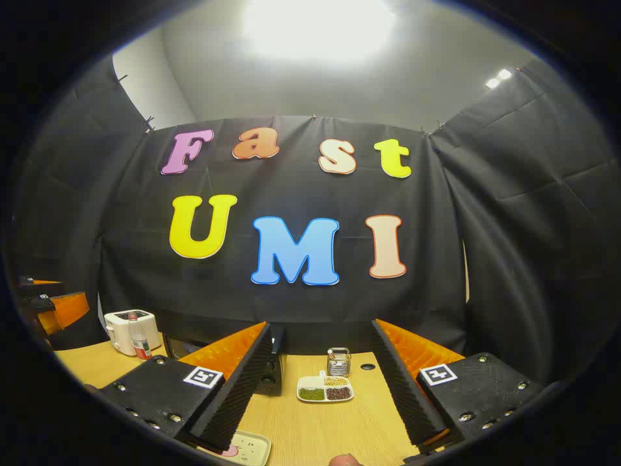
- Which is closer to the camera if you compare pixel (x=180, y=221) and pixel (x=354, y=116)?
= pixel (x=180, y=221)
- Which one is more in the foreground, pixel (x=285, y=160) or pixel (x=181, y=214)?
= pixel (x=181, y=214)
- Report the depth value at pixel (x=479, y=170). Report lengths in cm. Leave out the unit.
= 73.2
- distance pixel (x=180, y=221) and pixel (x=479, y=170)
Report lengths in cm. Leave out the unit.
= 147.2
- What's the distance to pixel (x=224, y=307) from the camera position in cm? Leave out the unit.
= 73.8
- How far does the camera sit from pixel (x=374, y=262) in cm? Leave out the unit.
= 81.0
